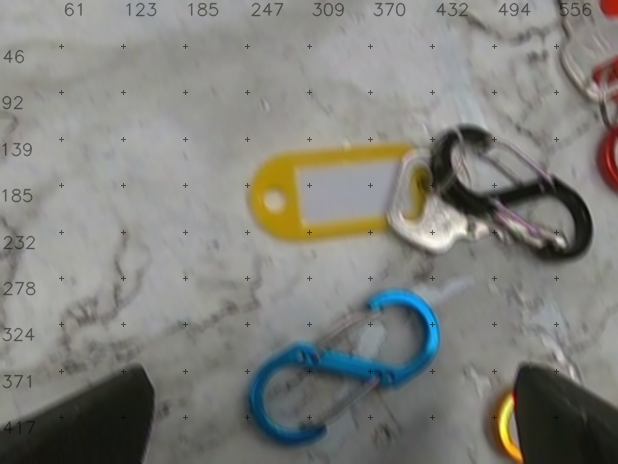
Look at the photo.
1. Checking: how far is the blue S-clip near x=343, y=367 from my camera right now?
0.158 m
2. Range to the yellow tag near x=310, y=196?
0.167 m
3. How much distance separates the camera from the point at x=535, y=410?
0.128 m
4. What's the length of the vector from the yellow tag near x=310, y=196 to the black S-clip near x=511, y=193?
0.053 m
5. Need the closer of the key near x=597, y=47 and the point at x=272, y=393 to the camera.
the point at x=272, y=393
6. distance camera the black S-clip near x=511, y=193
0.170 m
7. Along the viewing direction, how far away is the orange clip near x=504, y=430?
0.164 m
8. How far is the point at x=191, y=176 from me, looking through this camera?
0.164 m
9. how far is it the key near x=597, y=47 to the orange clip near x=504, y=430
0.112 m
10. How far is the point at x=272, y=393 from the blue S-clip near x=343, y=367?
0.019 m
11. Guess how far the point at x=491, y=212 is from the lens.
0.167 m
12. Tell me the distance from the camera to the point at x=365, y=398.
0.162 m
